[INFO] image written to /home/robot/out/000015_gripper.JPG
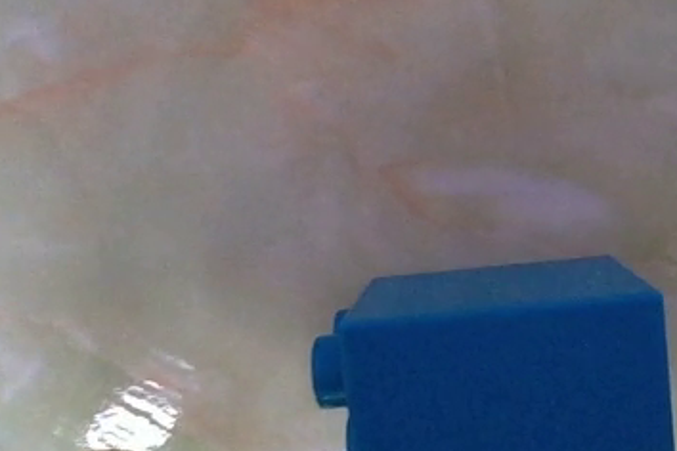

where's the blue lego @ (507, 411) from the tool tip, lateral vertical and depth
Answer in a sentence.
You'd move 0.6 cm to the right, 0.9 cm up and 0.3 cm back.
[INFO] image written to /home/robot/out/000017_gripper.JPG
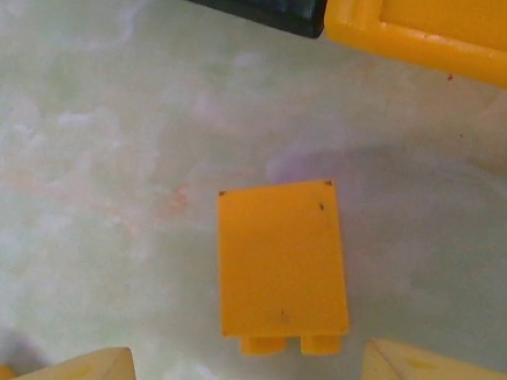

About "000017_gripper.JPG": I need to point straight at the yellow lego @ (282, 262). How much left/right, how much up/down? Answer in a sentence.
Translate 0.9 cm to the right and 0.7 cm up.
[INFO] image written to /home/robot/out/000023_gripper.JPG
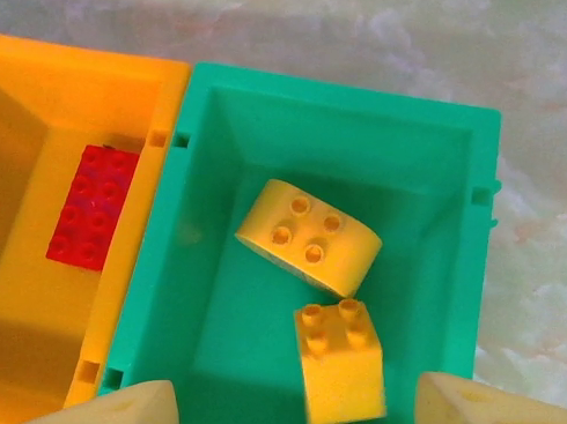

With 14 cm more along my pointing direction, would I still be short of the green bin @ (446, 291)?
No.
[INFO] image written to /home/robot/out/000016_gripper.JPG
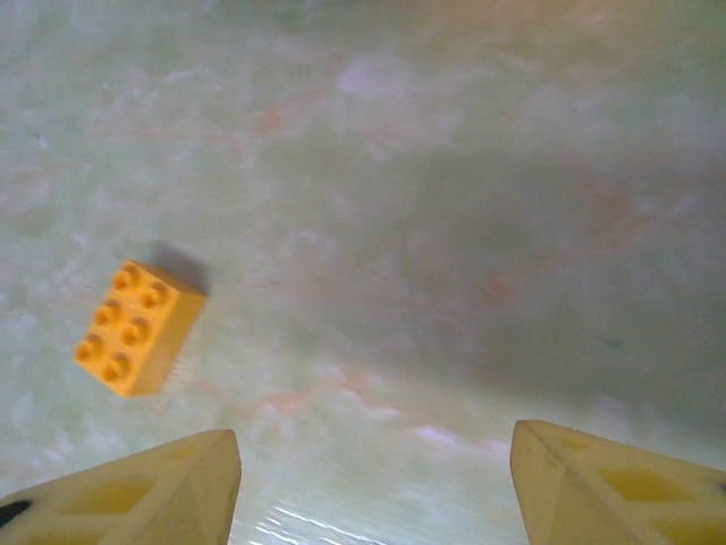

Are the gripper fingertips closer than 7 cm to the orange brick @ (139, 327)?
No.
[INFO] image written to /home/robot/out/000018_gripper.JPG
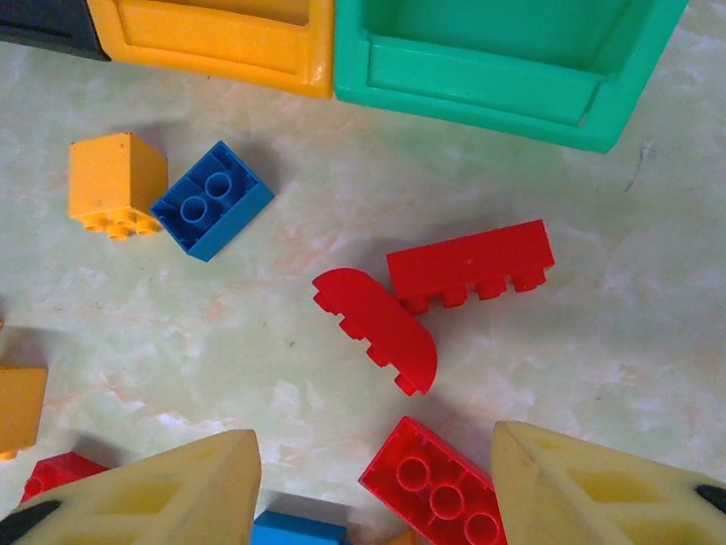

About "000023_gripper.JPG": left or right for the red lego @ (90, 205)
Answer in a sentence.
I'd say left.
